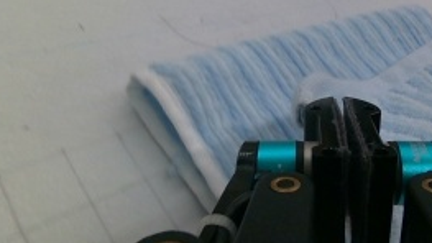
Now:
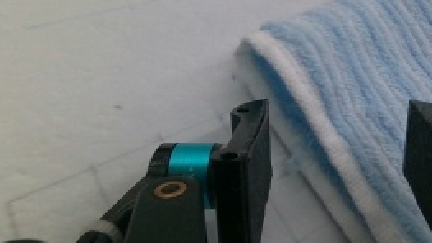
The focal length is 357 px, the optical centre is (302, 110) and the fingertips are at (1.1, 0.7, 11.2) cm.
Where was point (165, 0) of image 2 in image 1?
[77, 46]
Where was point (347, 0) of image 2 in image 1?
[224, 47]
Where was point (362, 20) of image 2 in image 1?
[234, 61]
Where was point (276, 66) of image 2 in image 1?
[156, 94]
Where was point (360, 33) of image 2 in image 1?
[231, 70]
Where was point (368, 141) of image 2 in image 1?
[232, 148]
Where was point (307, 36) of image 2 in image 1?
[183, 72]
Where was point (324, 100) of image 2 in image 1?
[194, 119]
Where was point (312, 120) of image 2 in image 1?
[182, 133]
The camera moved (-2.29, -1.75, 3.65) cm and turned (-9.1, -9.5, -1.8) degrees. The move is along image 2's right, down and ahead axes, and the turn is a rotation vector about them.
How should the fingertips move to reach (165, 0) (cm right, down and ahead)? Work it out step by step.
Same point in image 1: (77, 46)
Lens distortion: small, but the shift is too small to rely on once the turn is undone
Depth by eye ≈ 13.9 cm
Right of the camera = (x - centre x) · depth / focal length = (165 - 302) · 13.9 / 357 = -5.3 cm
Down from the camera = (y - centre y) · depth / focal length = (0 - 110) · 13.9 / 357 = -4.3 cm
Offset = (right, down, depth) - fingertips = (-5.3, -4.3, 13.9) - (1.1, 0.7, 11.2) = (-6.4, -5.0, 2.7) cm
Between the fingers? no
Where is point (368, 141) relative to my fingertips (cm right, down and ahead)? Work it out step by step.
Same point in image 1: (232, 148)
Lens distortion: small
With the camera's turn undone = (232, 148) rotated by (9.1, 9.5, 1.8) degrees = (292, 90)
Shift in x = 292 - 368 = -76 px
Pixels from centre = 292 - 302 = -10 px
Depth = (focal length · move right - pixels from centre · move ahead) / shift = (357 · (-2.29) - (-10) · 3.65) / (-76) = (-817.53 - (-36.5)) / (-76) = -781.03 / (-76) = 10.3 cm
Right of the camera = (x - centre x) · depth / focal length = (368 - 302) · 10.3 / 357 = 1.9 cm
Down from the camera = (y - centre y) · depth / focal length = (141 - 110) · 10.3 / 357 = 0.9 cm
Offset = (right, down, depth) - fingertips = (1.9, 0.9, 10.3) - (1.1, 0.7, 11.2) = (0.8, 0.2, -0.9) cm
Between the fingers? yes
